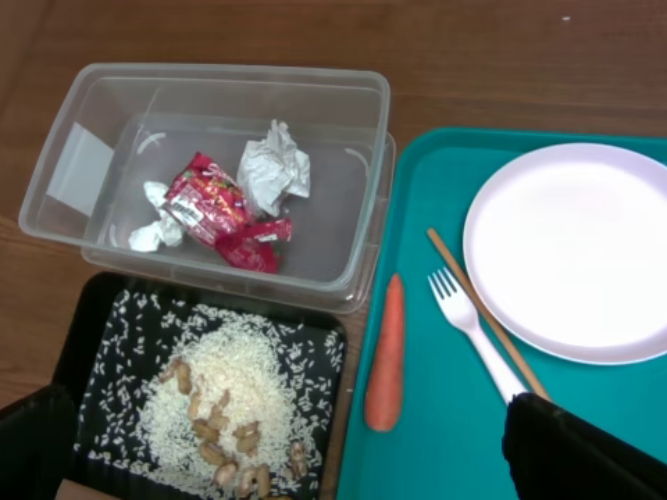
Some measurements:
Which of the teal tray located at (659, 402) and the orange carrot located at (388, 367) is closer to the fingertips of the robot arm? The answer is the orange carrot.
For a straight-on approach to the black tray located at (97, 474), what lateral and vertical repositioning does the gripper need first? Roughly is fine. Move 0.18 m left and 0.30 m down.
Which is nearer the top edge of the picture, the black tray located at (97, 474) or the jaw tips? The jaw tips are nearer the top of the picture than the black tray located at (97, 474).
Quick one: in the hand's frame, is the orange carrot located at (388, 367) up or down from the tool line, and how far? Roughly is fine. Shift 0.18 m down.
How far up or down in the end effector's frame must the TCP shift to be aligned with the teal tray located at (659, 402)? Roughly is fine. It's 0.17 m down in the gripper's frame.
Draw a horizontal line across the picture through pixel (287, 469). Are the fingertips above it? Yes.
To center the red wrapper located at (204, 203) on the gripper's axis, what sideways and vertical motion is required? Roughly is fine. Go 0.08 m left and 0.07 m down.
